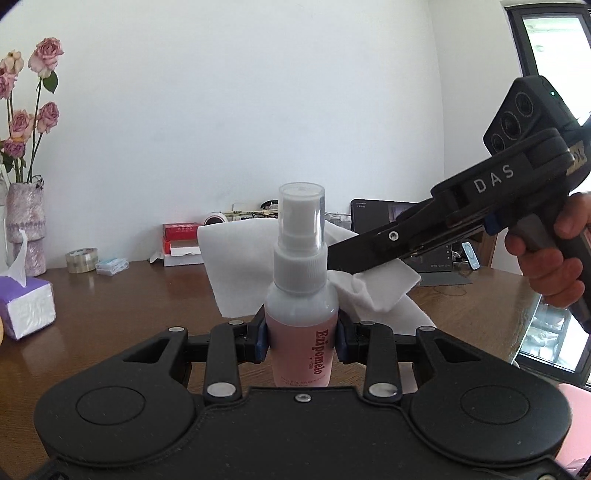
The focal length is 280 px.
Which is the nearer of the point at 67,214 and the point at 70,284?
the point at 70,284

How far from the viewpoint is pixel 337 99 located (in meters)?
0.975

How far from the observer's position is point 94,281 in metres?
0.480

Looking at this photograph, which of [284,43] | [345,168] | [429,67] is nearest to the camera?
[284,43]

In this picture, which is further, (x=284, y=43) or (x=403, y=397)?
(x=284, y=43)

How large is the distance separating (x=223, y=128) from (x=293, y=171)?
0.939 ft

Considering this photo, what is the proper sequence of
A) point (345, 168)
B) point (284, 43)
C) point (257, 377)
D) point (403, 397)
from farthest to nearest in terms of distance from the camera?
point (345, 168), point (284, 43), point (257, 377), point (403, 397)

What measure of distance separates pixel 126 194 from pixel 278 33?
758 mm

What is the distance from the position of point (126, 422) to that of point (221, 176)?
82.1cm

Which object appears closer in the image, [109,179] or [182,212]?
[109,179]

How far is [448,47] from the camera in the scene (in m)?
1.192

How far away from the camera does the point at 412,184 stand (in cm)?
127.7

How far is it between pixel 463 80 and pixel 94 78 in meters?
1.738

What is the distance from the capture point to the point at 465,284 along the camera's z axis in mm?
561

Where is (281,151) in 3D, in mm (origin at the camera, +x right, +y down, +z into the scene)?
(-74, -312, 892)

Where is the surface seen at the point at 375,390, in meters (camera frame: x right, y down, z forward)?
(0.018, 0.037, 0.060)

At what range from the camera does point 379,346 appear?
3.30 inches

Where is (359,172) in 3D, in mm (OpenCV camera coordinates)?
(228, -289, 1088)

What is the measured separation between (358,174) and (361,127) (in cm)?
20.2

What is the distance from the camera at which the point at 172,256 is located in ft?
2.095

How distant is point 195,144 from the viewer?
0.733 m

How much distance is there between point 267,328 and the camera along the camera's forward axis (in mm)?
112

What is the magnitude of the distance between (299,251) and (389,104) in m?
1.277
